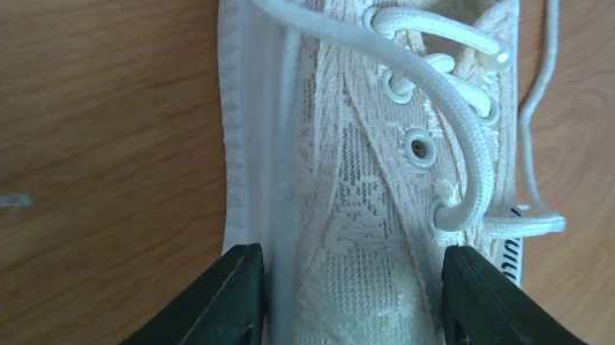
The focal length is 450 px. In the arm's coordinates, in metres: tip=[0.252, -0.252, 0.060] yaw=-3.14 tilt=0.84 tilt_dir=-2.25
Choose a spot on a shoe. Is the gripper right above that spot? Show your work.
Shoe: pixel (367, 178)
Going straight down, the gripper lands at: (354, 273)
Error right in the picture ≈ -0.004 m
Error up in the picture ≈ 0.020 m
Picture right, in the arm's axes = (cos(yaw), sin(yaw)) = (cos(-3.14), sin(-3.14)) = (-1.000, -0.002)
Picture up, in the arm's axes = (-sin(yaw), cos(yaw)) = (0.002, -1.000)
Move = error right × picture right + error up × picture up = -0.004 × (-1.000, -0.002) + 0.020 × (0.002, -1.000) = (0.004, -0.020) m
New position = tip + move = (0.252, -0.252) + (0.004, -0.020) = (0.256, -0.272) m
Length of the move = √(0.004² + (-0.020)²) = 0.02040 m
Lined up (within 0.02 m)? 0.02040 ≥ 0.02, so no
